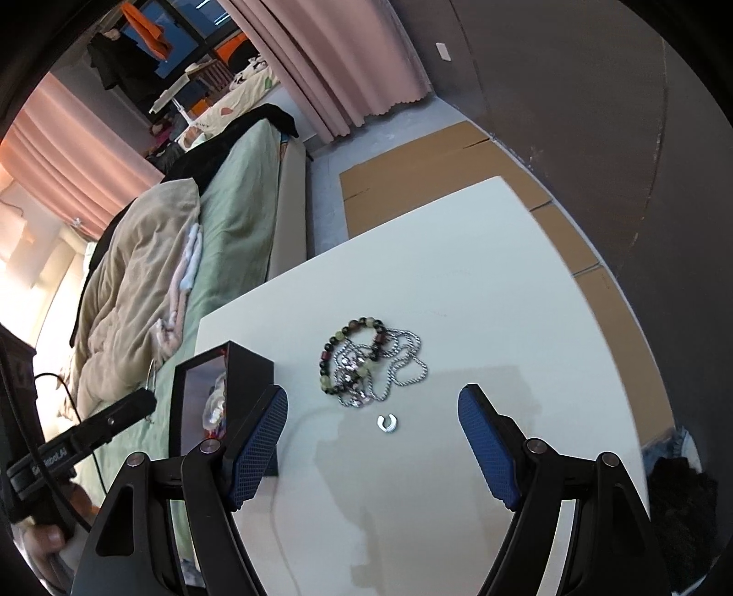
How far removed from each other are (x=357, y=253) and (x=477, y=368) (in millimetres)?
167

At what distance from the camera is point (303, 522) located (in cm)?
18.2

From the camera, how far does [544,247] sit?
191mm

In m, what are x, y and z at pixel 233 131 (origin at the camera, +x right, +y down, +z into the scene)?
(-0.575, -0.775, 0.904)

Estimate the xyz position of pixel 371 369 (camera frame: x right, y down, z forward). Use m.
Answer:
(0.001, 0.043, 0.221)

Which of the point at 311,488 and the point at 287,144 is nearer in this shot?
the point at 311,488

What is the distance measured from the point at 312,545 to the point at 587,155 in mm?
806

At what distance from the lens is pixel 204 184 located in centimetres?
78.4

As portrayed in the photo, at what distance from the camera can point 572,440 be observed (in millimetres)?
129

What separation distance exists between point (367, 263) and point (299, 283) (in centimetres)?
8.4

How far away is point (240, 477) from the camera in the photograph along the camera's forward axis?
67mm

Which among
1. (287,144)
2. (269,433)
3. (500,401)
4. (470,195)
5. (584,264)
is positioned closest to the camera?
(269,433)

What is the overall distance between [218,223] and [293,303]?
0.422 meters

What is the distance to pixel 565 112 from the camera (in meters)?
0.399

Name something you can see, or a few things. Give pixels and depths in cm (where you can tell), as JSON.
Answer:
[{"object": "open ring", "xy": [387, 423]}, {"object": "box", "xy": [250, 367], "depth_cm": 23.7}, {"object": "bracelet", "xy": [348, 330]}]

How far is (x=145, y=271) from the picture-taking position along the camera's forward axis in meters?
0.471

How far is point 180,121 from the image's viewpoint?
138.6 centimetres

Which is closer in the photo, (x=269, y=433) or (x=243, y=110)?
(x=269, y=433)
